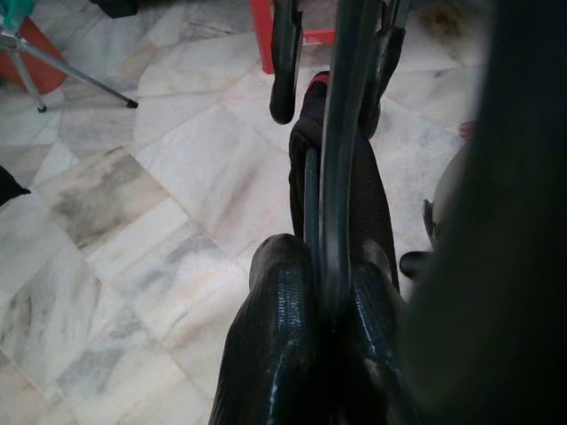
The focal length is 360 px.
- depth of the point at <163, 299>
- around 924 mm
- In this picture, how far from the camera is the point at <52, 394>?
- around 905 mm
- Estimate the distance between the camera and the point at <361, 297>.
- around 73 mm
